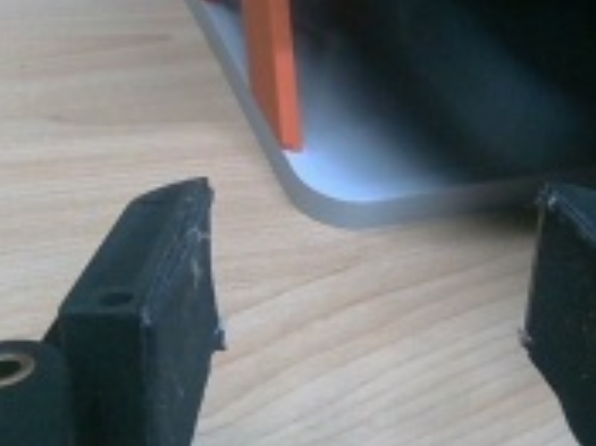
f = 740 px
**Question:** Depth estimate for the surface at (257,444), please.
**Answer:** 7.3 inches

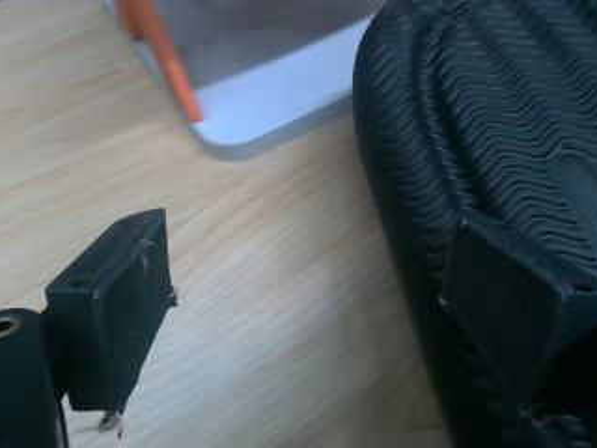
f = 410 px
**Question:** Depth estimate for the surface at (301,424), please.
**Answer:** 5.5 inches

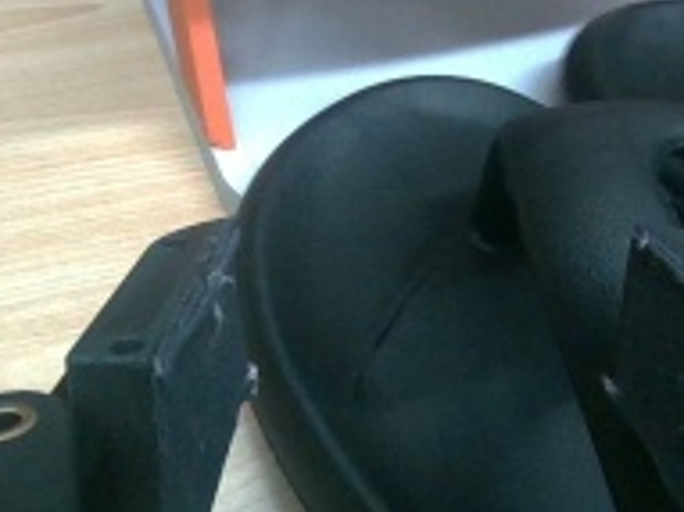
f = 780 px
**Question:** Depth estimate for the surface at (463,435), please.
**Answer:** 6.5 inches

